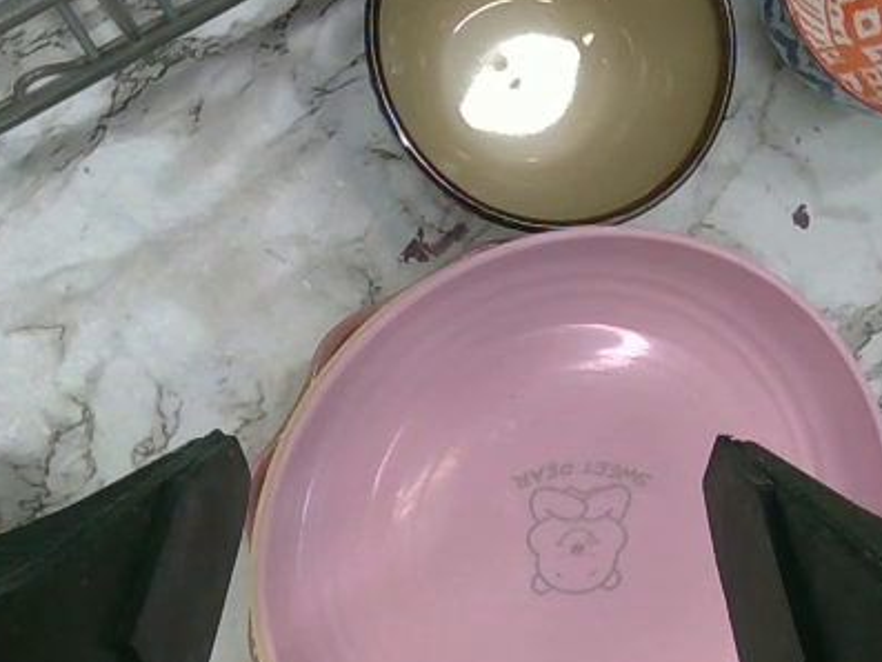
The way the brown bowl located at (554, 18) must go, vertically in the frame, to land at the pink plate located at (494, 638) is down.
Horizontal direction the brown bowl located at (554, 18) must be moved in the image to align with the gripper: left.
